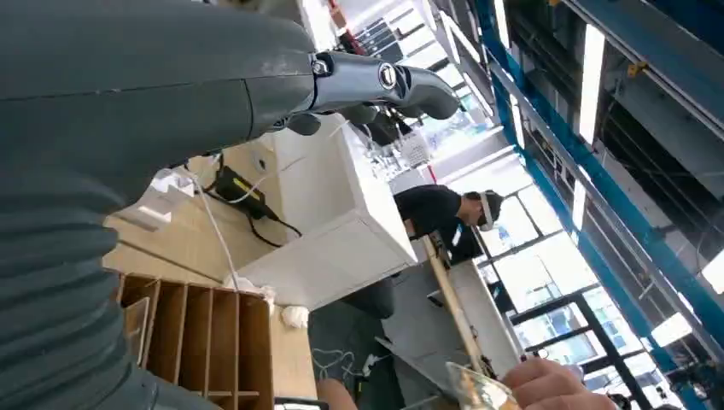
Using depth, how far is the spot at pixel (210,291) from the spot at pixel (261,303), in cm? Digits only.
5.5
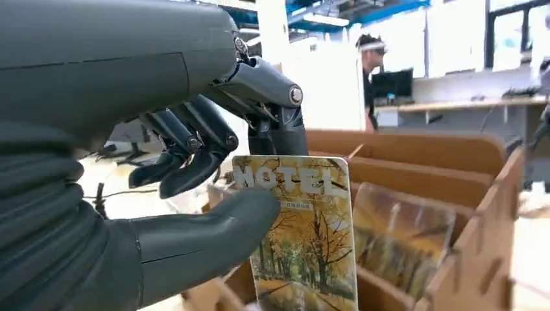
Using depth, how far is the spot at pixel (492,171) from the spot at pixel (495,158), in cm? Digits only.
0.8
